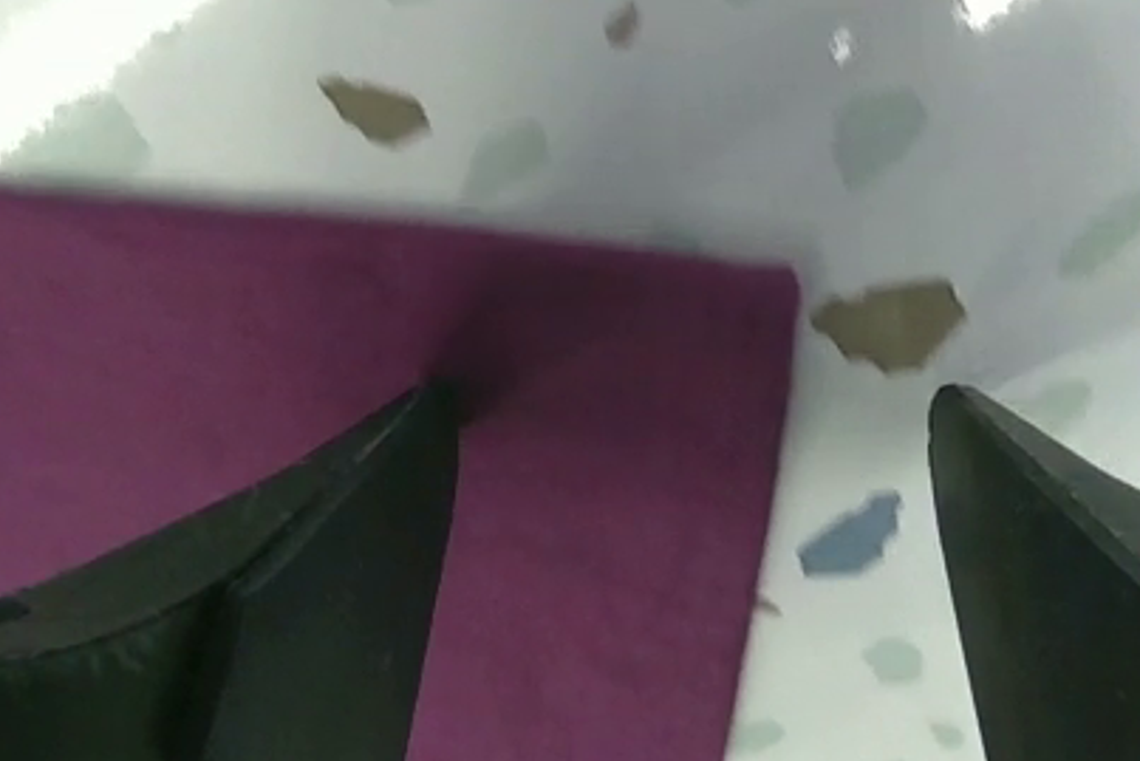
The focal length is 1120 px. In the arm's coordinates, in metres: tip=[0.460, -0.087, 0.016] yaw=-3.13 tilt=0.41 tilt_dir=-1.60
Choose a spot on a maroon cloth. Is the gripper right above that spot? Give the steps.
Maroon cloth: pixel (29, 377)
Going straight down, the gripper lands at: (690, 390)
Offset right in the picture ≈ -0.091 m
Offset up in the picture ≈ 0.003 m
Picture right, in the arm's axes = (cos(yaw), sin(yaw)) = (cos(-3.13), sin(-3.13)) = (-1.000, -0.012)
Picture up, in the arm's axes = (-sin(yaw), cos(yaw)) = (0.012, -1.000)
Move = offset right × picture right + offset up × picture up = -0.091 × (-1.000, -0.012) + 0.003 × (0.012, -1.000) = (0.091, -0.002) m
Target = tip + move = (0.460, -0.087) + (0.091, -0.002) = (0.551, -0.089) m
Distance to move = √(0.091² + (-0.002)²) = 0.091 m
Lined up (within 0.02 m)? 0.091 ≥ 0.02, so no
